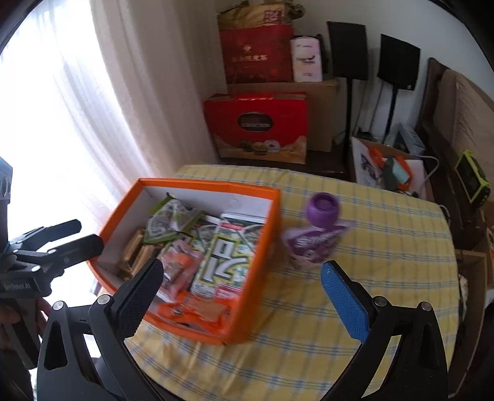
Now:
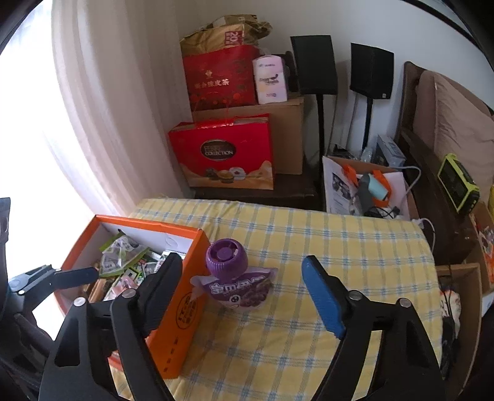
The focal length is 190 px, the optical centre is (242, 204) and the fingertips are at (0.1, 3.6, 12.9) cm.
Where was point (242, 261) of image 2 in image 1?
[336, 213]
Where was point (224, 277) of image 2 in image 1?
[324, 226]
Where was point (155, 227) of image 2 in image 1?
[220, 187]
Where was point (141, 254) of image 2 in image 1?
[196, 217]
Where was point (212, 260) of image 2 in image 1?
[316, 208]
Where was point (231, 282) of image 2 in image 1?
[317, 234]
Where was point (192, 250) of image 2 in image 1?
[273, 208]
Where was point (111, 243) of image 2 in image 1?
[161, 206]
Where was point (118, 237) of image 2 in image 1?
[167, 200]
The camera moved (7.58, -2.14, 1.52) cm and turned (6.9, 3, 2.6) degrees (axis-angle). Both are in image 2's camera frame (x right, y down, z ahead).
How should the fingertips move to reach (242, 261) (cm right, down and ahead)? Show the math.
Match in image 1: (336, 213)
Lens distortion: too large to triangulate
Estimated depth ~ 13.6 cm
Right of the camera = (x - centre x) * depth / focal length = (242 - 242) * 13.6 / 190 = 0.0 cm
Down from the camera = (y - centre y) * depth / focal length = (261 - 204) * 13.6 / 190 = 4.1 cm
From the fingertips = (right, down, depth) - fingertips = (0.0, 4.1, 13.6) - (0.1, 3.6, 12.9) = (-0.1, 0.5, 0.7) cm
Would the fingertips close on that exact spot? maybe
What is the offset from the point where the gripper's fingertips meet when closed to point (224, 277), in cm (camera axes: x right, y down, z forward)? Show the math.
Match in image 1: (324, 226)
Lens distortion: too large to triangulate
Estimated depth ~ 13.6 cm
Right of the camera ~ -1.4 cm
Down from the camera ~ 5.5 cm
From the fingertips = (right, down, depth) - fingertips = (-1.4, 5.5, 13.6) - (0.1, 3.6, 12.9) = (-1.5, 1.9, 0.7) cm
Would the fingertips close on that exact spot? no
